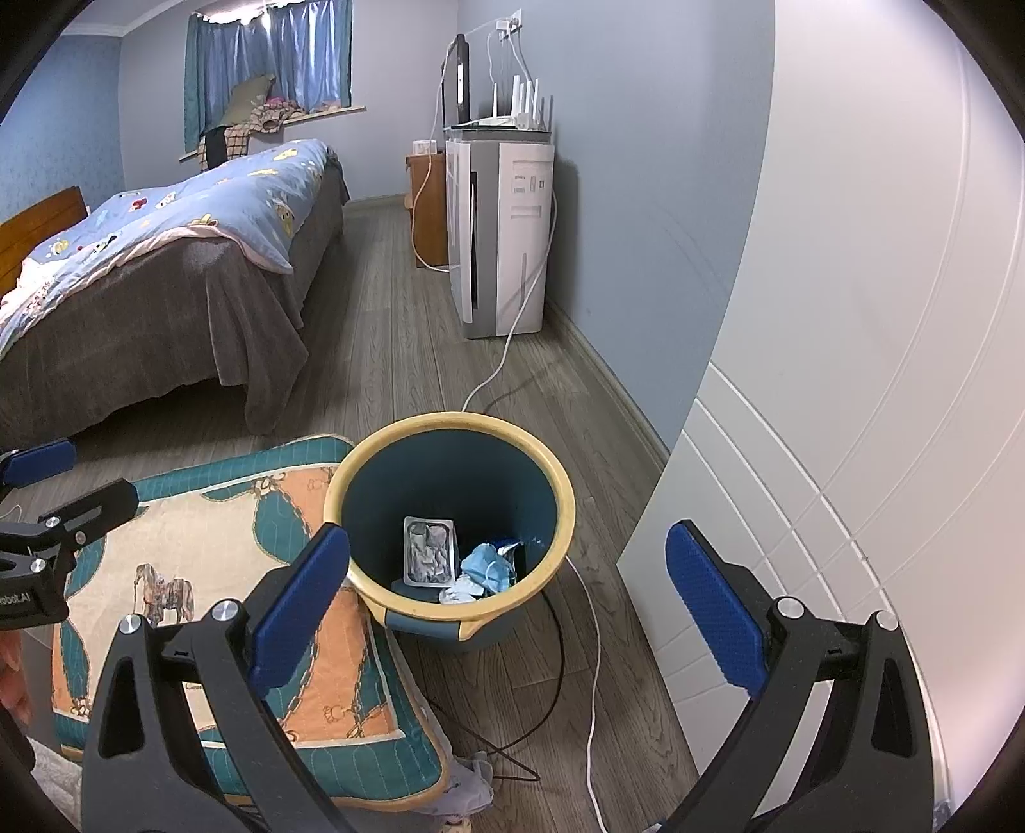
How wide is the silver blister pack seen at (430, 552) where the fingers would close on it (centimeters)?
7 centimeters

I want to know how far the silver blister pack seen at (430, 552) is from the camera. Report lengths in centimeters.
50 centimeters

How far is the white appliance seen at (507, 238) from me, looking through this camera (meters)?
0.96 meters

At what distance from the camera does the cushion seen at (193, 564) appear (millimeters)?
335 millimeters

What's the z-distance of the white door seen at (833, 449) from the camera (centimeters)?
21 centimeters

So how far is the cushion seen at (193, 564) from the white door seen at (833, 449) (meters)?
0.64 meters

